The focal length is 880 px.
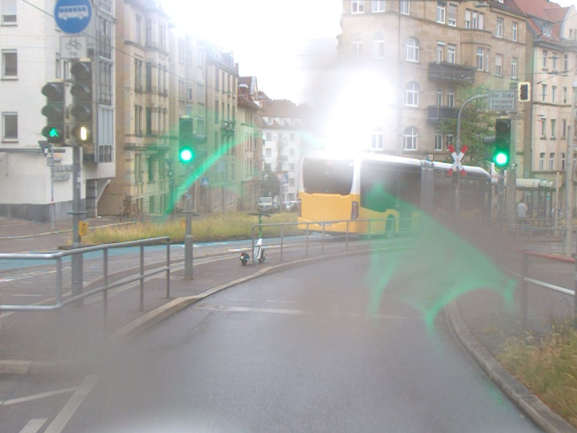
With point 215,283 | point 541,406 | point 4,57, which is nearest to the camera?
point 541,406

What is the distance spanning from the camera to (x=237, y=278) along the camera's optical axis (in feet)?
57.9

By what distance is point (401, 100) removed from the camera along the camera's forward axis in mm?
61921

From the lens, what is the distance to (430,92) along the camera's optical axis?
71828mm

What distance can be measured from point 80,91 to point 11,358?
4659 cm

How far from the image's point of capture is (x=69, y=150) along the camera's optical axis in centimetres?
5059

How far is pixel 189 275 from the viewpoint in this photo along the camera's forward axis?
17054 mm

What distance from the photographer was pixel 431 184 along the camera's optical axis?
39732mm

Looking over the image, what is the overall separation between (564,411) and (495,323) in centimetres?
426

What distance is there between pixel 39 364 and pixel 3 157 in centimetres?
4227

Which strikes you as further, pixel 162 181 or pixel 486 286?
pixel 162 181

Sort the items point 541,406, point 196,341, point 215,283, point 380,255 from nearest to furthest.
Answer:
1. point 541,406
2. point 196,341
3. point 215,283
4. point 380,255

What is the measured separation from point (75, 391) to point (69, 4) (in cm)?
688

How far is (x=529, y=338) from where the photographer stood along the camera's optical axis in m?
8.39

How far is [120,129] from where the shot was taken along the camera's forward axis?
63.6 metres

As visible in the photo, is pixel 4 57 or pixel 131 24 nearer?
pixel 4 57

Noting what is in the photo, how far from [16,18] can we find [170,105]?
103 ft

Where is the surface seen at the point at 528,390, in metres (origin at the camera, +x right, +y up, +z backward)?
(1.90, -1.31, -7.05)

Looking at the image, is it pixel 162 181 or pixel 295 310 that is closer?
pixel 295 310

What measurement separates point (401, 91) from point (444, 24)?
14.3 m

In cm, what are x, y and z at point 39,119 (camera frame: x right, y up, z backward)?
(-1346, 500, -4724)

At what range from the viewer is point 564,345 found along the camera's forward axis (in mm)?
7722

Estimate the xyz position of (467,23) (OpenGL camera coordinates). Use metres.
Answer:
(15.47, 15.89, -76.67)
